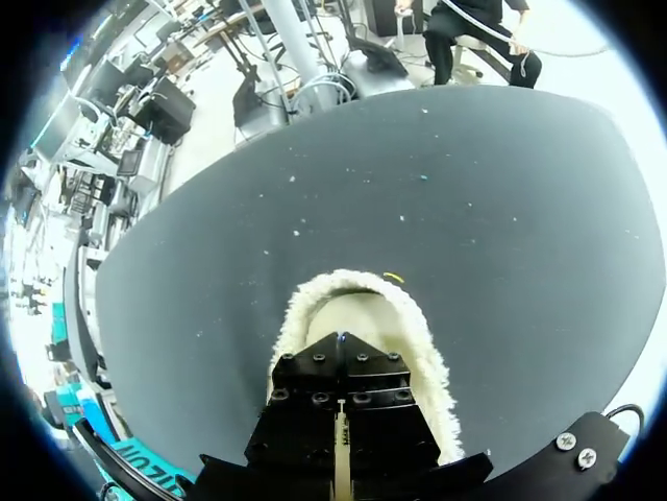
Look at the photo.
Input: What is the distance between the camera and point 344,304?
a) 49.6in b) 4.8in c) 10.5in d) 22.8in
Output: b) 4.8in
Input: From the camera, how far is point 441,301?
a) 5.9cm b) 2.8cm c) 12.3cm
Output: c) 12.3cm
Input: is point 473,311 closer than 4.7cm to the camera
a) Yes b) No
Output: b) No
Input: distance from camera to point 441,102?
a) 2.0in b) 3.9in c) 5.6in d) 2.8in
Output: c) 5.6in
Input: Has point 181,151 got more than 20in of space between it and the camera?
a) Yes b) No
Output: a) Yes
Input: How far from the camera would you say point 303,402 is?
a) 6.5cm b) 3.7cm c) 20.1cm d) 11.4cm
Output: a) 6.5cm
